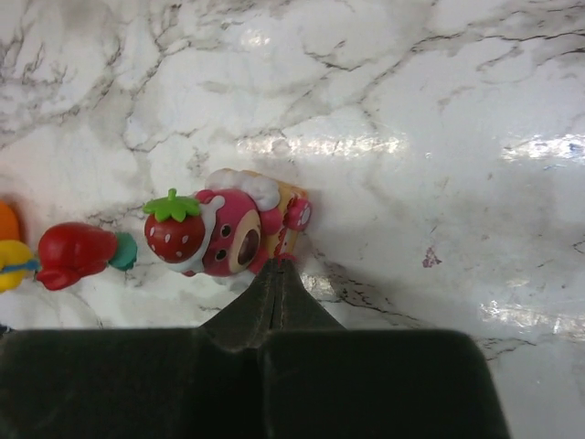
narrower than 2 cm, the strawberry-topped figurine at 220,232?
No
